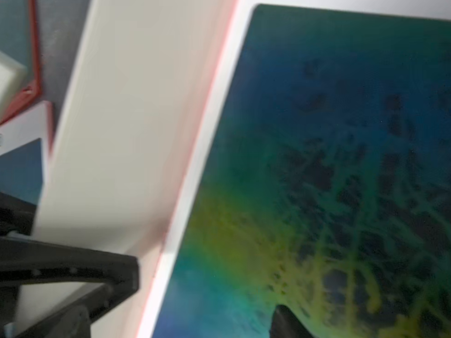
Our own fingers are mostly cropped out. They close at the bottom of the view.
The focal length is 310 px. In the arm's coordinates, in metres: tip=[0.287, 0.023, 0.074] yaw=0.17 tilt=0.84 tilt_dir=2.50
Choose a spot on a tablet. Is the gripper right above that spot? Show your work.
Tablet: pixel (404, 195)
Spot straight below the gripper: (258, 287)
Offset right in the image: about 0.056 m
Offset up in the image: about 0.040 m
Image right, in the arm's axes = (cos(yaw), sin(yaw)) = (cos(0.17), sin(0.17)) = (0.986, 0.169)
Image up, in the arm's axes = (-sin(yaw), cos(yaw)) = (-0.169, 0.986)
Move = offset right * image right + offset up * image up = 0.056 * (0.986, 0.169) + 0.040 * (-0.169, 0.986) = (0.048, 0.049) m
Goal = tip + move = (0.287, 0.023) + (0.048, 0.049) = (0.335, 0.072) m
Length of the move = sqrt(0.048^2 + 0.049^2) = 0.069 m
Lined up (within 0.02 m)? 0.069 >= 0.02, so no
